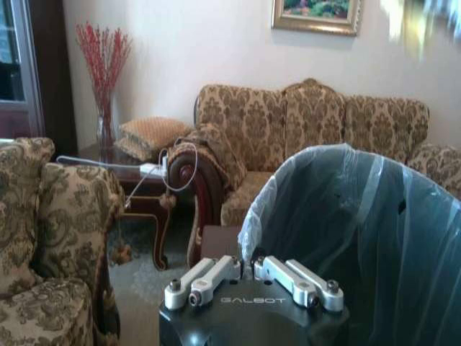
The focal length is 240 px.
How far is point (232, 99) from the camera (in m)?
1.94
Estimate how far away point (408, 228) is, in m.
0.23
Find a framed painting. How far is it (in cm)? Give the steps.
Pixel: (322, 16)
Opposite edges: (272, 17), (359, 17)
Size in pixels = 359 - 272 = 87 px
Actual size ≈ 80.4 cm
Depth = focal length * actual size / size in pixels = 240 * 80.4 / 87 = 221.8 cm
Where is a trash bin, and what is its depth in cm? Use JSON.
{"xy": [364, 220], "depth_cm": 24.7}
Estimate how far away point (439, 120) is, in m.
2.39
